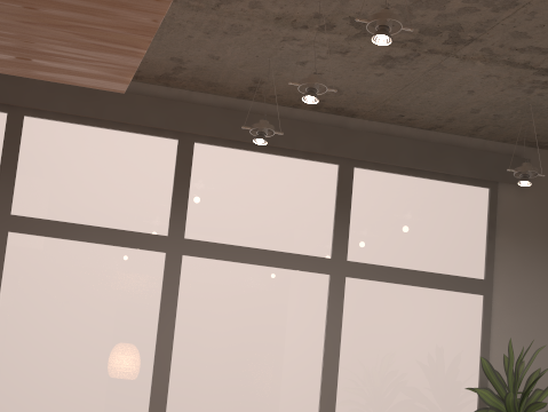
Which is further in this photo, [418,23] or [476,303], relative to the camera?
[476,303]

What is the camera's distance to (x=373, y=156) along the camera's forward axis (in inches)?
250

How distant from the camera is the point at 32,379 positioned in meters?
5.56

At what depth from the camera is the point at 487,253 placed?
6497 millimetres

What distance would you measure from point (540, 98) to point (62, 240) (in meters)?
2.81

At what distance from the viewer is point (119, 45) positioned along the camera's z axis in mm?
3163

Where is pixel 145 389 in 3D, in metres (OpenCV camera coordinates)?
(-0.74, 1.05, 5.74)

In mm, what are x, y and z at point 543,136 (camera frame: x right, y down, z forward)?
(1676, -429, 6472)

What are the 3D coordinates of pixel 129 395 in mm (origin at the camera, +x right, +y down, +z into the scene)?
(-825, 1083, 5707)

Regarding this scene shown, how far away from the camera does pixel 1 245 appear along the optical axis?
5.63m

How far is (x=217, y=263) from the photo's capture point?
19.6 feet

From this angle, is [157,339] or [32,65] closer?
[32,65]

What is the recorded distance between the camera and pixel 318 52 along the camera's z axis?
5306 millimetres

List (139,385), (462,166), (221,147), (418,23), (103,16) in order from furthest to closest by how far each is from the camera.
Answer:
(462,166)
(221,147)
(139,385)
(418,23)
(103,16)

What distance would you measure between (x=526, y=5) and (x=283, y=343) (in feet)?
8.14

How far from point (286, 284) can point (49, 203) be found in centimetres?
149

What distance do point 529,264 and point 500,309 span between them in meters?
0.36

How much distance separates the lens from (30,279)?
5653 mm

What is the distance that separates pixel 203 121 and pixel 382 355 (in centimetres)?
178

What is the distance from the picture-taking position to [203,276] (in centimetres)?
595

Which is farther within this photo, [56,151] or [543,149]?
[543,149]

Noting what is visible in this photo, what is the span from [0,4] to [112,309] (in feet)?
10.2

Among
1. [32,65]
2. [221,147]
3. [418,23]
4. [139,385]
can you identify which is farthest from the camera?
[221,147]
